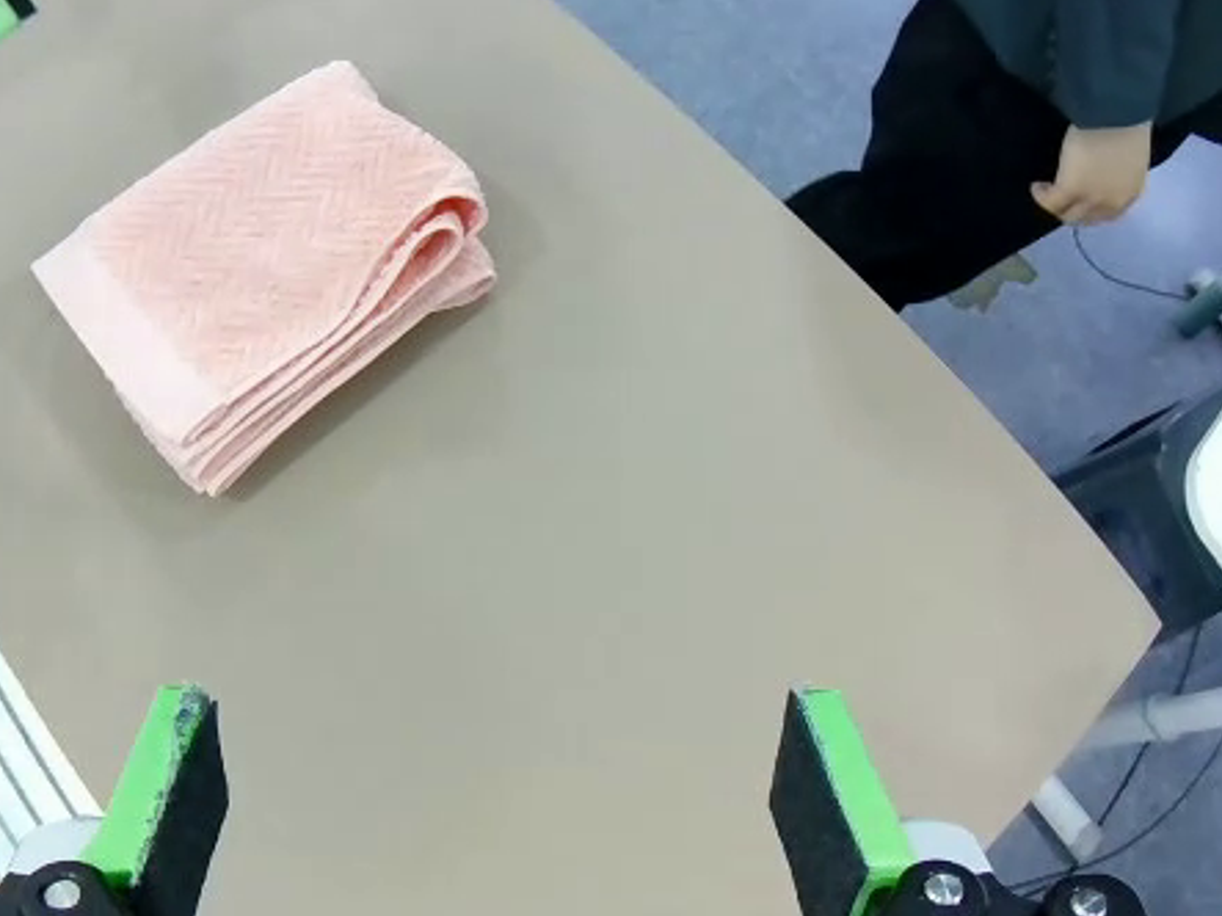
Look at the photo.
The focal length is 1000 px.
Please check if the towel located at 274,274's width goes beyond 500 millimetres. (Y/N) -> N
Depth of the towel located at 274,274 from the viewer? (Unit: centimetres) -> approximately 59.5 centimetres
